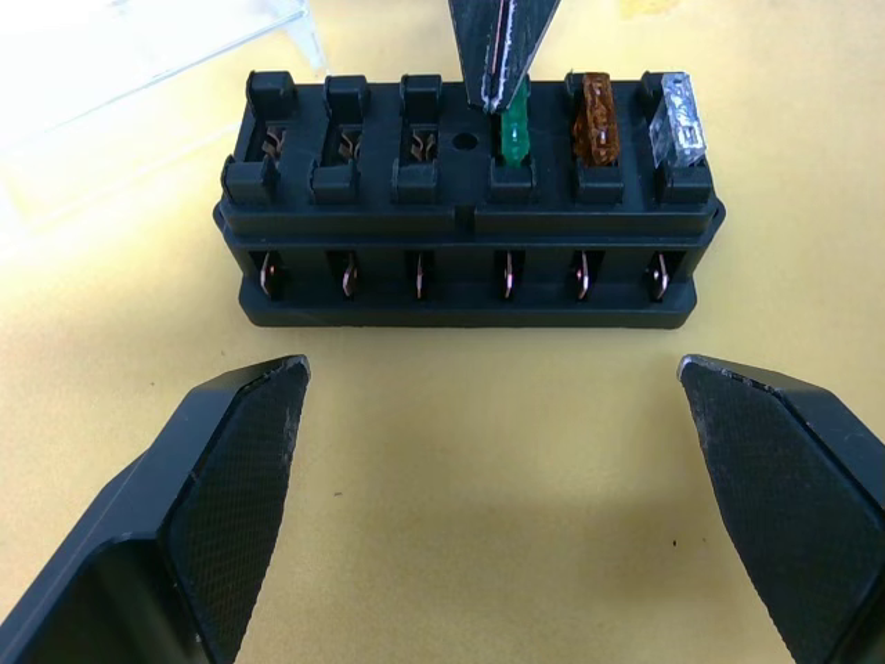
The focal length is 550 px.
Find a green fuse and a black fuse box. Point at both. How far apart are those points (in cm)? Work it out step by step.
Green fuse: pixel (515, 118), depth: about 9.7 cm
Black fuse box: pixel (374, 208), depth: about 9.9 cm
Gap across the image: about 3.0 cm
Depth gap = 9.9 - 9.7 = 0.2 cm
Distance = sqrt(gap across the image^2 + depth gap^2) = sqrt(3.0^2 + 0.2^2) = 3.0 cm
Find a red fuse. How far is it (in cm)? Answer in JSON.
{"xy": [595, 130], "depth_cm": 9.6}
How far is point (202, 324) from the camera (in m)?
0.121
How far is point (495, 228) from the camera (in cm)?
10.0
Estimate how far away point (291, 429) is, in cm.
9.1
